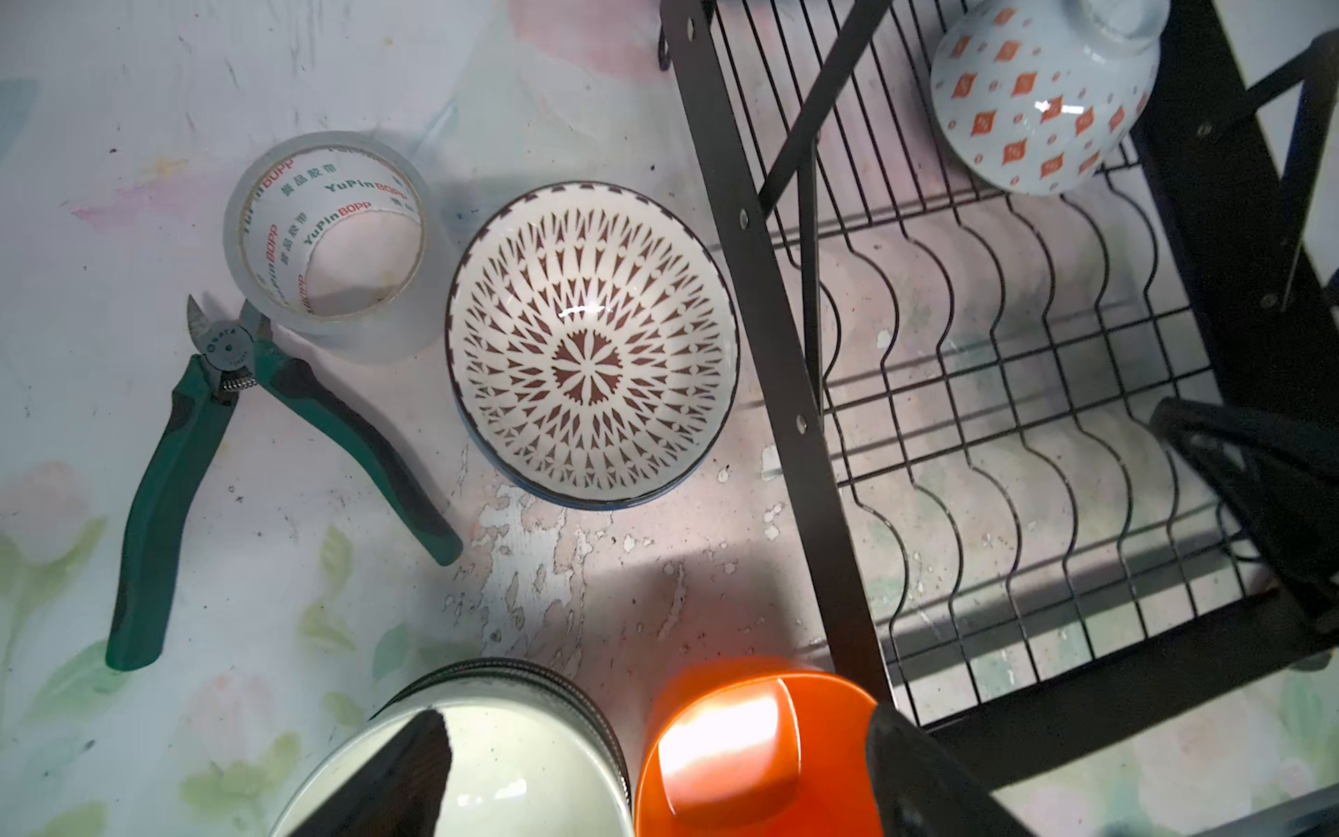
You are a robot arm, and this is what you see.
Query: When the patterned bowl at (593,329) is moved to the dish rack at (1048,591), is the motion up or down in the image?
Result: down
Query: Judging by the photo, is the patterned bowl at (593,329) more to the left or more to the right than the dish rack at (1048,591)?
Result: left
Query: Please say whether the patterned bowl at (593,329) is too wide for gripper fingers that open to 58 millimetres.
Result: yes
